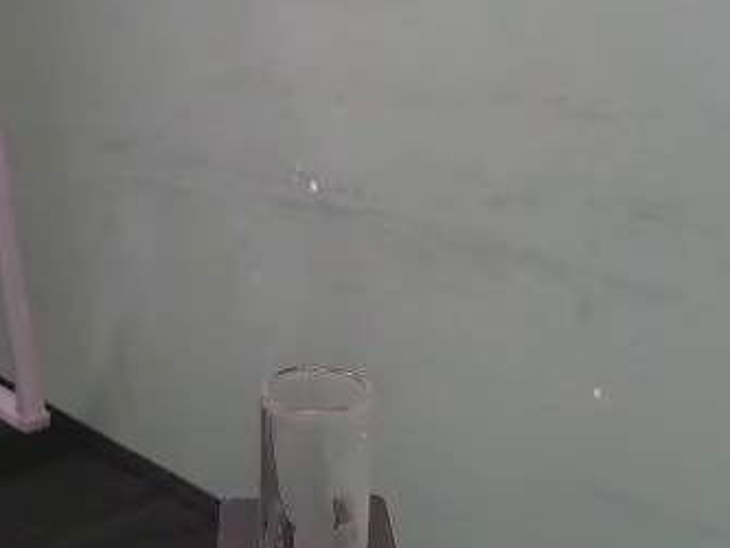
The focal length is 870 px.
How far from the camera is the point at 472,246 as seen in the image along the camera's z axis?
32.04 inches

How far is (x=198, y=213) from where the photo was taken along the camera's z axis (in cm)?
103.7

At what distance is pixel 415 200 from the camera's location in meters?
0.844

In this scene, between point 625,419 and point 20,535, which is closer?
point 20,535

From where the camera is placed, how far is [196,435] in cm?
111.9

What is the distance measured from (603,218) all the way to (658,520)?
0.253m

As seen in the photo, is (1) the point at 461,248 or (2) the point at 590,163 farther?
(1) the point at 461,248

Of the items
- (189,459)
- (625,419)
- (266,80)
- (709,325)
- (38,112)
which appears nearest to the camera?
(709,325)

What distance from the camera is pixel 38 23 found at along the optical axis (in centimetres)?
117.6

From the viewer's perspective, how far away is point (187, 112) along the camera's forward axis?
3.342ft

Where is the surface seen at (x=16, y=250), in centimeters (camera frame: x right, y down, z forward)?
(-31.2, -2.0, 74.1)

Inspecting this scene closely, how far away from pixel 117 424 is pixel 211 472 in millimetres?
200

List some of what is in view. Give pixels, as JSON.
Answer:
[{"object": "test tube", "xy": [314, 524]}]

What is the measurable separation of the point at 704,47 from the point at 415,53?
10.03 inches

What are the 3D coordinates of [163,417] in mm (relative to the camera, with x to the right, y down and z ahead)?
(-273, 194, 1157)

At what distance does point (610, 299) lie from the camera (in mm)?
745

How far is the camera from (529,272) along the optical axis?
78.5 cm

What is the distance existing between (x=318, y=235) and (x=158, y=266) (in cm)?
28.4
